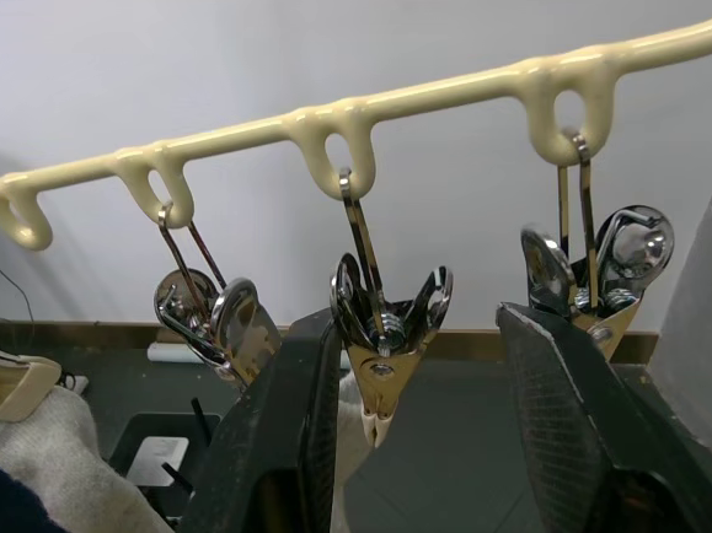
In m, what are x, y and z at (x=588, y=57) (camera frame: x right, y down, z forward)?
(0.049, -0.044, 0.098)

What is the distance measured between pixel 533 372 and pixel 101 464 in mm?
141

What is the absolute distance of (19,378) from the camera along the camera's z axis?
0.480ft

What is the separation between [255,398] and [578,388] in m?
0.05

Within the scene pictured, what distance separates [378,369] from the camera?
0.12 m

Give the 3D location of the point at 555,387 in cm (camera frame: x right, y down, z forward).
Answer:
(3.1, 1.9, 7.3)

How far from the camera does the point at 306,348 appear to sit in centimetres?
8.1

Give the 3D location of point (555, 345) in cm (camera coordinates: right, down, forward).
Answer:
(3.2, 1.3, 7.6)

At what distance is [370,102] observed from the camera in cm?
10.8

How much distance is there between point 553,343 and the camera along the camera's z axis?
0.08 meters

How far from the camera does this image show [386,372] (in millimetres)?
126

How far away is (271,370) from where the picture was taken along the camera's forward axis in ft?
0.25

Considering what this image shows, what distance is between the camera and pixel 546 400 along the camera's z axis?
0.08 m

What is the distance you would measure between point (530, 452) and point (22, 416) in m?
0.15

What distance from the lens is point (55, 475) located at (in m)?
0.14
